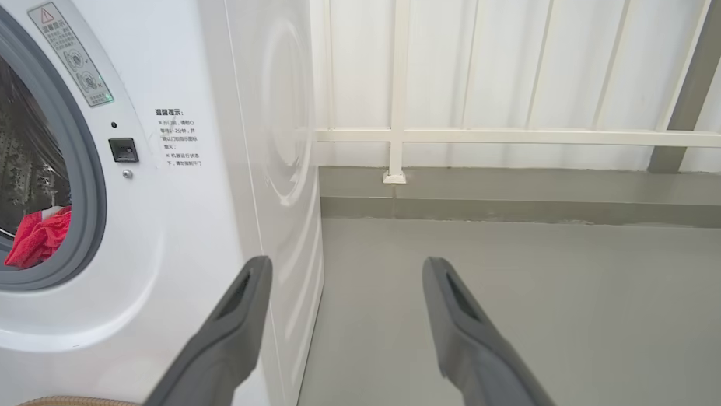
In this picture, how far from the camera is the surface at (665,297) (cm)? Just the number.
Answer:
91.3
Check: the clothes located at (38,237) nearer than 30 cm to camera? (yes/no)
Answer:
No.
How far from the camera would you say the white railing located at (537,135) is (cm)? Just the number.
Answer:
128.1
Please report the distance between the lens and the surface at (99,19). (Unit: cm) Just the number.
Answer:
27.7
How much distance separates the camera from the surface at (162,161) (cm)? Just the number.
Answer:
32.0
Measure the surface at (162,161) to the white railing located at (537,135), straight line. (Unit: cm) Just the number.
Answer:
122.1
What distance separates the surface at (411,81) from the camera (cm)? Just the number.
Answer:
131.9
